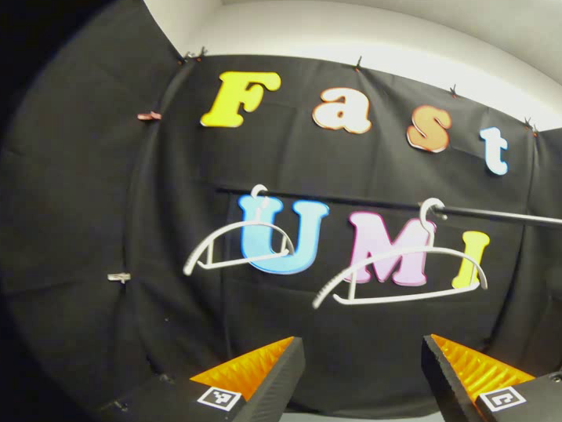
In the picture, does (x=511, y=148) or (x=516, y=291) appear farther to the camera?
(x=511, y=148)

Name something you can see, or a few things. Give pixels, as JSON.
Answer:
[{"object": "black rail", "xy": [529, 218]}]

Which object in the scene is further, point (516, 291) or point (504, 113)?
point (504, 113)

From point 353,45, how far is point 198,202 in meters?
1.186

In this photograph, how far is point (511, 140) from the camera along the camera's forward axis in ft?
2.751

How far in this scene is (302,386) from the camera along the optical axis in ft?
2.724

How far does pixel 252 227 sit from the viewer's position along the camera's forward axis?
0.916 meters

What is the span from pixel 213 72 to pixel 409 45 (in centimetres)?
116.5

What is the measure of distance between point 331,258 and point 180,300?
65.7 centimetres

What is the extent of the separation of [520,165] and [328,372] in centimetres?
148.4

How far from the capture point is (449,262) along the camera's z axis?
827mm

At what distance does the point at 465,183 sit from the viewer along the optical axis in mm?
853

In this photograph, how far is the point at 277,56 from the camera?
38.82 inches

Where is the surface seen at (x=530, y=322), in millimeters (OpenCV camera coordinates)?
(1062, 589, 585)

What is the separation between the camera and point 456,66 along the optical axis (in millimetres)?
1024

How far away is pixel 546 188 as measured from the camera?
682 millimetres

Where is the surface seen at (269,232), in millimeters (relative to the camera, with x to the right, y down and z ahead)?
(-45, 87, 907)
